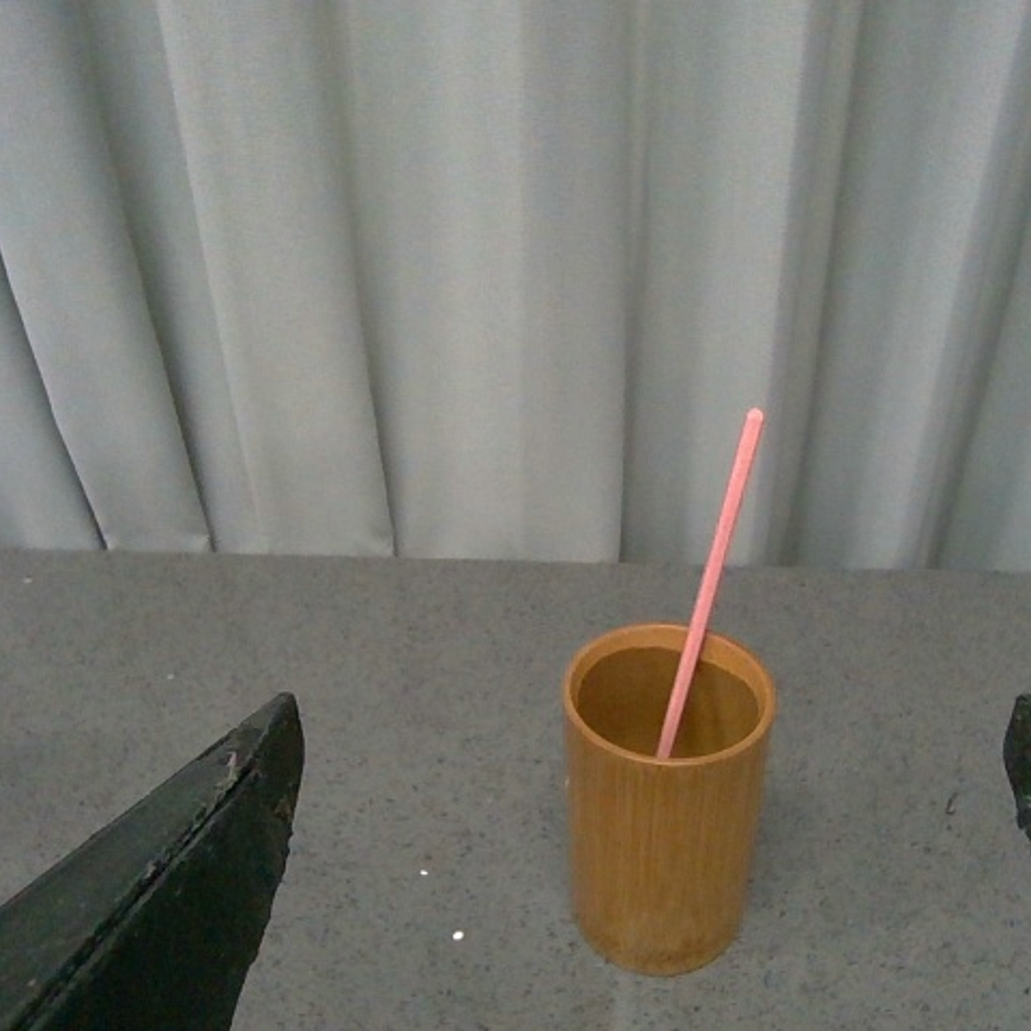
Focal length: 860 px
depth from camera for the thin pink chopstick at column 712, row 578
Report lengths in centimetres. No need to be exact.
Estimated at 36 cm.
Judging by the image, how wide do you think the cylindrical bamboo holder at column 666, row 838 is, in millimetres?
I'd estimate 74 mm.
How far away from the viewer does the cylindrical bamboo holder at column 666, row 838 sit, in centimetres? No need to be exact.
32 cm, roughly.
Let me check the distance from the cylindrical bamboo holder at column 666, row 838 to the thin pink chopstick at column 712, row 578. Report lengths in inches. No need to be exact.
Approximately 4 in.
